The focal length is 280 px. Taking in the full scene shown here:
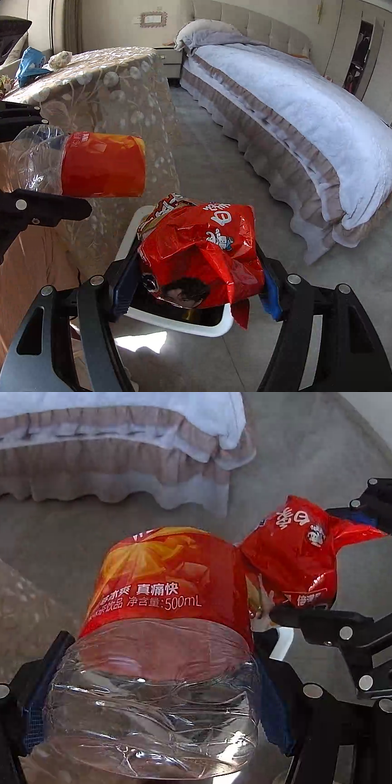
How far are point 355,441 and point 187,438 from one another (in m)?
1.325

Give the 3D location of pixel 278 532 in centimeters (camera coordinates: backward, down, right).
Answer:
(-15.5, -3.1, 4.8)

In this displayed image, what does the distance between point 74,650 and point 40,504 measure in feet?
2.887

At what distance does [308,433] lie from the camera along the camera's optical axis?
121.6 centimetres

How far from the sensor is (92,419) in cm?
51.6

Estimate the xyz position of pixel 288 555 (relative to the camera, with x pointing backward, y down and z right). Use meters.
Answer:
(-0.147, -0.017, 0.050)

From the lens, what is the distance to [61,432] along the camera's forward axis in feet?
1.753

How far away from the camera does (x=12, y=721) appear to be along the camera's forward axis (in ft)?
0.198

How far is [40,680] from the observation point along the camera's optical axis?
77mm

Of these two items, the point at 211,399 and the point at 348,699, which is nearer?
the point at 211,399

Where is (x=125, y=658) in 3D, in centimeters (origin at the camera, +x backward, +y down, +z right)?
(-8.4, 2.3, -2.1)

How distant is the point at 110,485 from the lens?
725 millimetres

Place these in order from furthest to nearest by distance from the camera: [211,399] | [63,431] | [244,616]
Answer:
[63,431] > [211,399] > [244,616]

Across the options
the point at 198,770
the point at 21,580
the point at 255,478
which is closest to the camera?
the point at 198,770

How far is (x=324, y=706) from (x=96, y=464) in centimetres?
74.8

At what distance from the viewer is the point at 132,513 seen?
793 millimetres

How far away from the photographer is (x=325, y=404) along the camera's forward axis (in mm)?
1560

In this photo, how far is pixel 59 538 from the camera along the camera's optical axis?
0.724 m

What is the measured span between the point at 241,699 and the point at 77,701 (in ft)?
0.170

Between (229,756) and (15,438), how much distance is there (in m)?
0.820

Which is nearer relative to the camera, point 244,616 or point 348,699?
point 244,616

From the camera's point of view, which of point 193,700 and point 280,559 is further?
point 280,559

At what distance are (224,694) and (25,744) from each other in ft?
0.202
